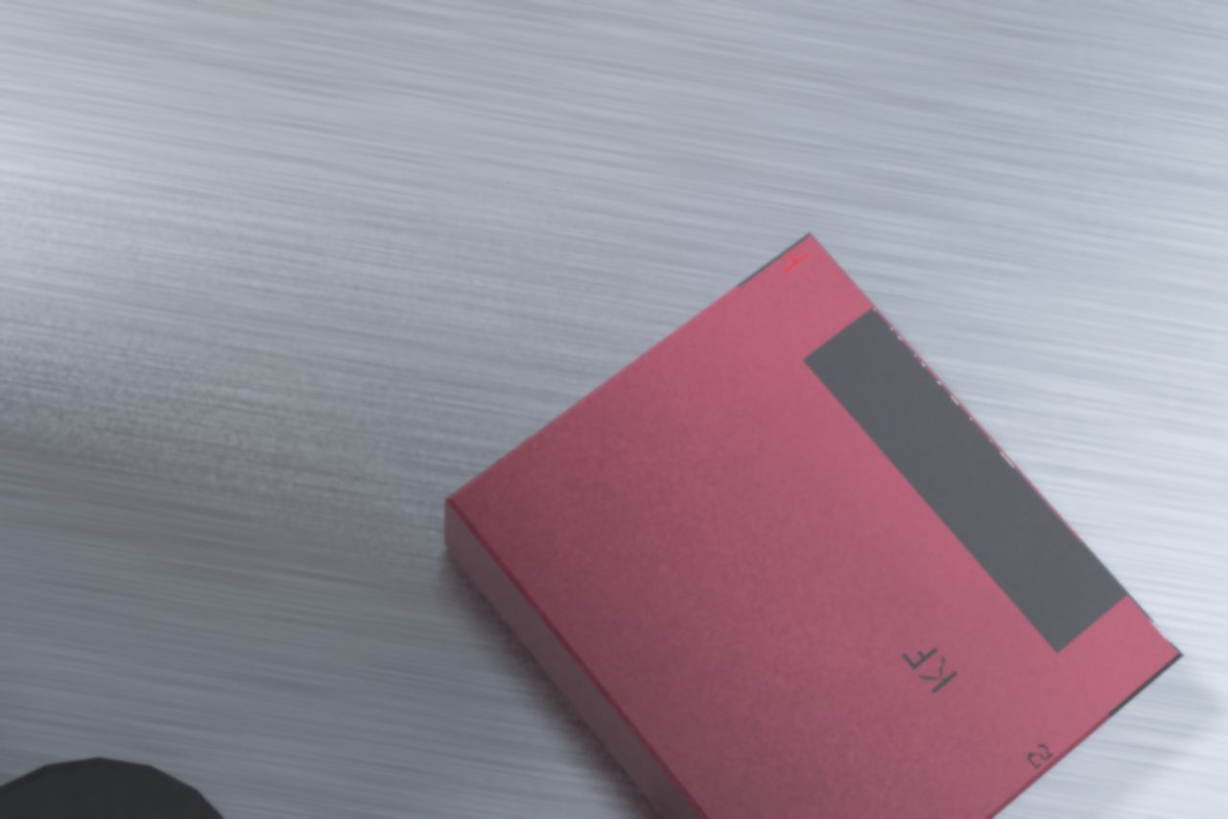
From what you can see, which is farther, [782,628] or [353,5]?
[353,5]

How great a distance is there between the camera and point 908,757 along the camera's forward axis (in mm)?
318

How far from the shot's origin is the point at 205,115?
373 millimetres

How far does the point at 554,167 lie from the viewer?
375 millimetres

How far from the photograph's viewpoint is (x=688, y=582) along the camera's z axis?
32.4 centimetres

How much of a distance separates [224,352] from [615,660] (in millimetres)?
89

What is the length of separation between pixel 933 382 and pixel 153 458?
0.127 metres

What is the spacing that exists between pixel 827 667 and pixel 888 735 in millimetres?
13

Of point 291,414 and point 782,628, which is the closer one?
point 782,628

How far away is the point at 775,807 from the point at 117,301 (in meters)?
0.139

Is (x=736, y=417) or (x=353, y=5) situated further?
(x=353, y=5)

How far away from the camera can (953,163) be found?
1.250 ft

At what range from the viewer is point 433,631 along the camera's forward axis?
34.6 centimetres

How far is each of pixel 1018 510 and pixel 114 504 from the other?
0.472 ft

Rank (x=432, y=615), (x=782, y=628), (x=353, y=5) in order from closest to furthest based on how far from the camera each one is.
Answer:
(x=782, y=628) < (x=432, y=615) < (x=353, y=5)

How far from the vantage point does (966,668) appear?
0.323 m

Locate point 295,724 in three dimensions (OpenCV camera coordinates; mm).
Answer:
(-50, 50, 339)

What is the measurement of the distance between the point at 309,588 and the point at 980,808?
0.365 feet

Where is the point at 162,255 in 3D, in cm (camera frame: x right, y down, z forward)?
(-7.6, -2.6, 36.4)

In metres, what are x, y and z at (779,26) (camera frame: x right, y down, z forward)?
(0.030, -0.069, 0.388)

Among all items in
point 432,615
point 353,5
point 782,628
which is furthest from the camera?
point 353,5

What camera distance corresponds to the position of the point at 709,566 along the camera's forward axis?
325 millimetres

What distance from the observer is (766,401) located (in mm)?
335
